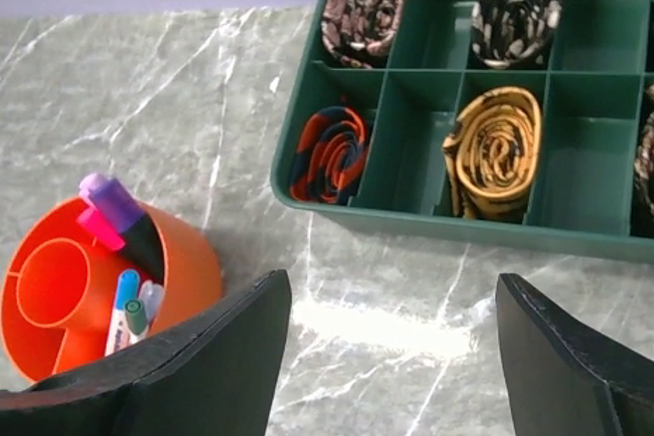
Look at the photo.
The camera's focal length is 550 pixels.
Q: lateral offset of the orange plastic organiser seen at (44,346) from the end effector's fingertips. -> 28.2 cm to the left, more or less.
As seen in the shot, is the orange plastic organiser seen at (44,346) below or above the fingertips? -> In the shot, the orange plastic organiser seen at (44,346) is below the fingertips.
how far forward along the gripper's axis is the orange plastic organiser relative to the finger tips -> The orange plastic organiser: 11.2 cm.
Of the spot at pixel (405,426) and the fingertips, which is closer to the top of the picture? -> The fingertips are nearer the top of the picture than the spot at pixel (405,426).
